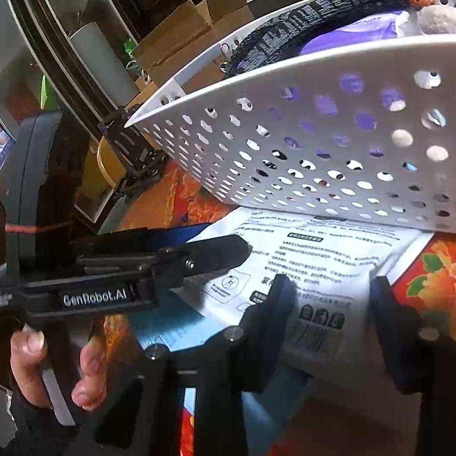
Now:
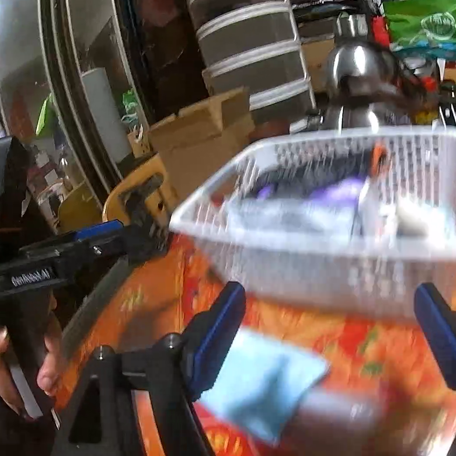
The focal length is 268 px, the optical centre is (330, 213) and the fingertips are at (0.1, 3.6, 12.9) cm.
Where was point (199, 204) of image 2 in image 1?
[175, 93]
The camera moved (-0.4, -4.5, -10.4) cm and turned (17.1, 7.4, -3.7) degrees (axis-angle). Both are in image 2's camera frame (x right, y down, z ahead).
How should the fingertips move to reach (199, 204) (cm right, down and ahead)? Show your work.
Same point in image 1: (175, 93)
Lens distortion: too large to triangulate
Depth ≈ 29.5 cm
Right of the camera ≈ -15.7 cm
Down from the camera ≈ -1.1 cm
Offset = (right, down, depth) - fingertips = (-15.7, -1.1, 29.5) - (0.1, 3.6, 12.9) = (-15.8, -4.7, 16.6) cm
Would closing now pinch that exact spot? no
